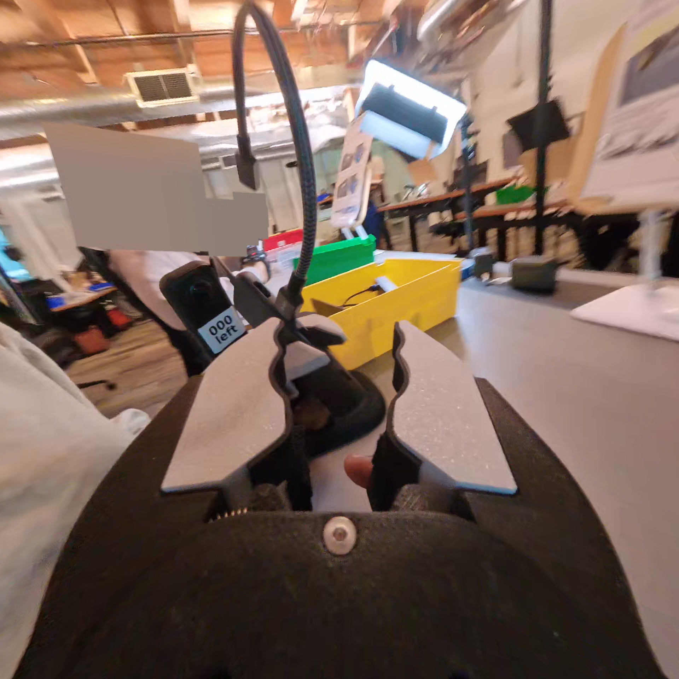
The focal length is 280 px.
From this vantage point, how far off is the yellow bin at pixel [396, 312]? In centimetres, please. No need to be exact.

45

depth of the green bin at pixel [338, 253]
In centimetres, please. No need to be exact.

96

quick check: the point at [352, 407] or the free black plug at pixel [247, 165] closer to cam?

free black plug at pixel [247, 165]

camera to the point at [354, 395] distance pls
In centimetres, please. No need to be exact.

29

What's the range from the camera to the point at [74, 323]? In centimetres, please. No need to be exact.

355

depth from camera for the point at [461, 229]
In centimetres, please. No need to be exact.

249

